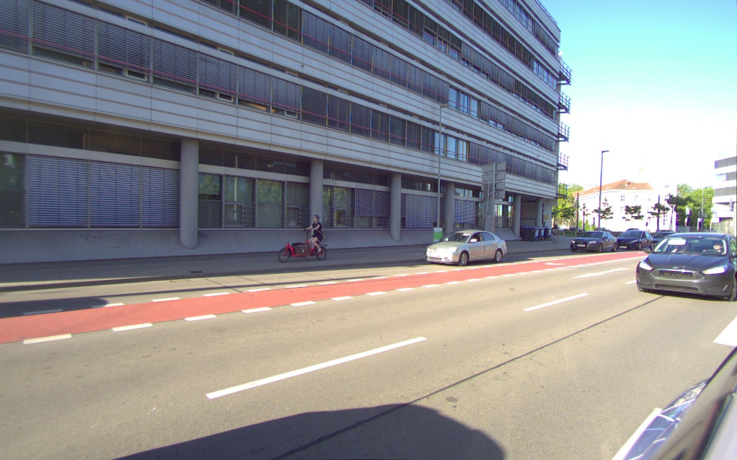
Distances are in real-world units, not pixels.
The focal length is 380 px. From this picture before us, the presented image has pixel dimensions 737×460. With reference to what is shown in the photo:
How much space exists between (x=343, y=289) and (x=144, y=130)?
9.31 m

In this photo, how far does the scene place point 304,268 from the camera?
13.6 meters

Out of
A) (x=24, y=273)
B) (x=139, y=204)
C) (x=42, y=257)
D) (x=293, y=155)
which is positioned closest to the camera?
(x=24, y=273)

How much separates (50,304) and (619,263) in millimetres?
19199

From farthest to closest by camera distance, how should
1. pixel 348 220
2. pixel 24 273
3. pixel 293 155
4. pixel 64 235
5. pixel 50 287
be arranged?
pixel 348 220 → pixel 293 155 → pixel 64 235 → pixel 24 273 → pixel 50 287

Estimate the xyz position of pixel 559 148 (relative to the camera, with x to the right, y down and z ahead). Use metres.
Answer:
(23.20, -8.77, 45.17)

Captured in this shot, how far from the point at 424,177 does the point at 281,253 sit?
1401 cm

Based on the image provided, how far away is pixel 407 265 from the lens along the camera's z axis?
50.4 feet

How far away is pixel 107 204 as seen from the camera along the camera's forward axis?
41.9 ft

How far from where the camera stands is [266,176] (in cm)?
1684

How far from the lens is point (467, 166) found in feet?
88.4

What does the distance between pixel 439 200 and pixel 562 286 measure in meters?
14.6

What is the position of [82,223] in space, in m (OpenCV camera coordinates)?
(-9.13, -0.06, 12.38)

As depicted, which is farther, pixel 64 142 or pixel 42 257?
pixel 64 142

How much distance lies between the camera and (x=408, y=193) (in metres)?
24.2

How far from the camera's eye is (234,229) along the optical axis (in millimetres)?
15833

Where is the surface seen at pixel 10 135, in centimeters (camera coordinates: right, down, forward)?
(-1042, -255, 1126)

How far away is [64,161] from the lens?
12.0m

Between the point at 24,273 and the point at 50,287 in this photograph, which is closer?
the point at 50,287

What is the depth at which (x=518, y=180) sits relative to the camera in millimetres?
33378

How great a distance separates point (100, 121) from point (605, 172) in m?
39.4

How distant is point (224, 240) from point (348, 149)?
24.0 feet

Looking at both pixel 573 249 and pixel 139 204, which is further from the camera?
pixel 573 249
